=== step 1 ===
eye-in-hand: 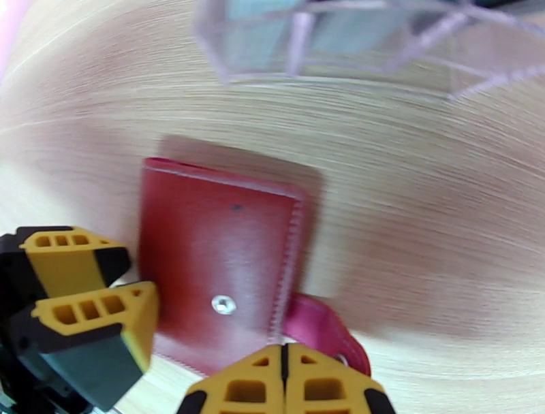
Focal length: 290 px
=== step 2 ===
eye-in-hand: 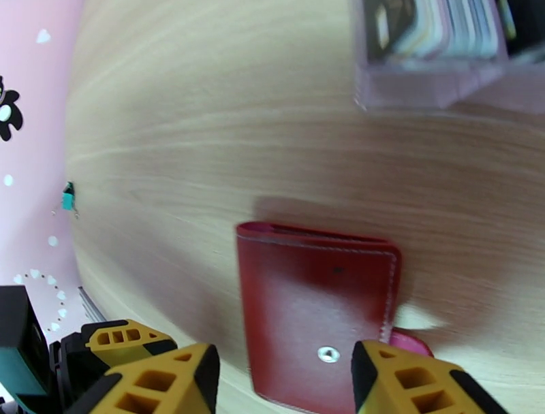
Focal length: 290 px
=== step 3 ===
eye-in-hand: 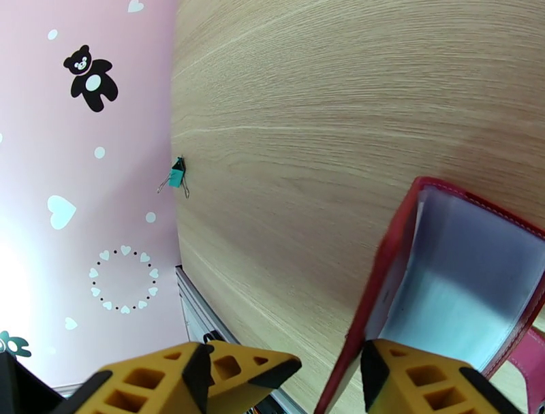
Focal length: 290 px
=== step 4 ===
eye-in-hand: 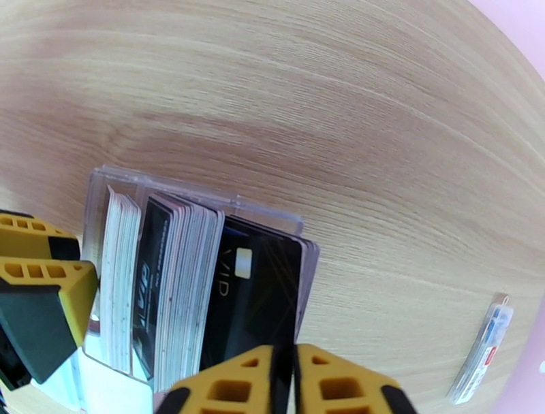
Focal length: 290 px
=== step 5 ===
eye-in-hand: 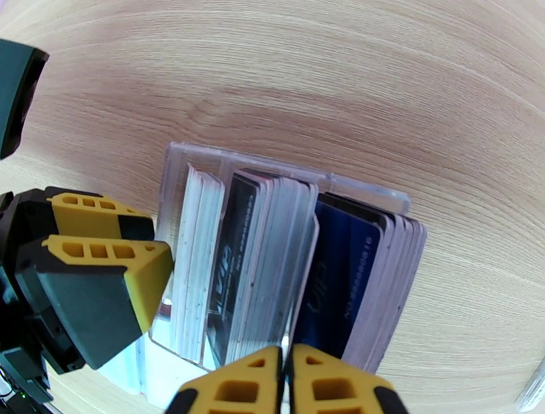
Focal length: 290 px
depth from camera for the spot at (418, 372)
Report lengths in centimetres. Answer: 16.6 centimeters
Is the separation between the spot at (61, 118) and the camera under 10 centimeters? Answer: No
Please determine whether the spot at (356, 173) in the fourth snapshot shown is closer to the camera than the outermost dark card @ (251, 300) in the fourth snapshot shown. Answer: No
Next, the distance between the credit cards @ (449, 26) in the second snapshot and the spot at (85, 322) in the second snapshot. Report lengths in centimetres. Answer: 78.4 centimeters
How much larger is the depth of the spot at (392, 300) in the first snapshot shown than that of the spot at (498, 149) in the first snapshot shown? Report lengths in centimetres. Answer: 2.2 centimeters
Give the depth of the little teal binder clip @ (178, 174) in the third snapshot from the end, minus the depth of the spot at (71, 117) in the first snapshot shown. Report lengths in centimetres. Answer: 26.5 centimeters
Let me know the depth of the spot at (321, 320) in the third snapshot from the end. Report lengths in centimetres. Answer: 20.7 centimeters
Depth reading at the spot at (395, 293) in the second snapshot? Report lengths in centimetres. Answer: 9.8 centimeters
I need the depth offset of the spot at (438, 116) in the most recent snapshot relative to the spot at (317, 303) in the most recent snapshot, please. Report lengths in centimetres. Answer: 4.7 centimeters
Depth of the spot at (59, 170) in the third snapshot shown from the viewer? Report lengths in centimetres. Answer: 40.8 centimeters
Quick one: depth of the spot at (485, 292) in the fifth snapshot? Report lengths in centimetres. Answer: 15.3 centimeters
